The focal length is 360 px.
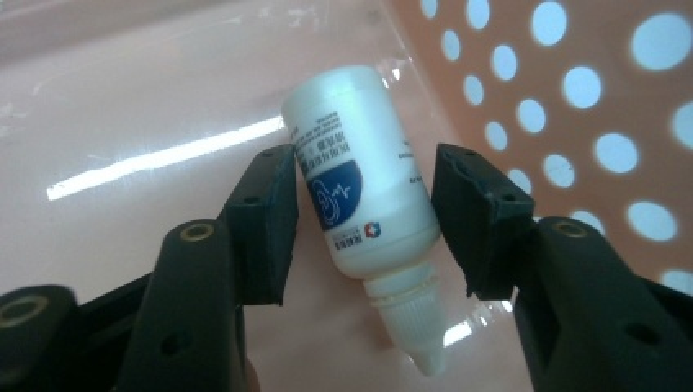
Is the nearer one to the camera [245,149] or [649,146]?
[649,146]

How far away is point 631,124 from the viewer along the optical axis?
0.067 meters

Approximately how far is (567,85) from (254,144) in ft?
0.286

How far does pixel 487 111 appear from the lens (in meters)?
0.102

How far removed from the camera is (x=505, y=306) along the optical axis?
117 mm

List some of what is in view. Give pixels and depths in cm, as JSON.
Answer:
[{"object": "little white dropper bottle", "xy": [360, 204], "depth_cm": 8.6}]

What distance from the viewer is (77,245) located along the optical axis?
0.105 meters

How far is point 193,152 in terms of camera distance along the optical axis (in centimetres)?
11.2

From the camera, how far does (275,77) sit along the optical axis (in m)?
0.118

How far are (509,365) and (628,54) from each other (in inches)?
3.80

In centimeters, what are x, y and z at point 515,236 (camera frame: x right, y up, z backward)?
(3.4, -0.8, -7.2)

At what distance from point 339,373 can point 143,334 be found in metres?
0.076

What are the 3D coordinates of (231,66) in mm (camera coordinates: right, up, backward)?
(-38, 43, -117)

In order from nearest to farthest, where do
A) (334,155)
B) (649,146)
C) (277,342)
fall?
(649,146) → (334,155) → (277,342)

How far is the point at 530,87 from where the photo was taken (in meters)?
0.085

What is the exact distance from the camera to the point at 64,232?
0.345ft

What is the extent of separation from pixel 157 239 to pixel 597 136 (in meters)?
0.119
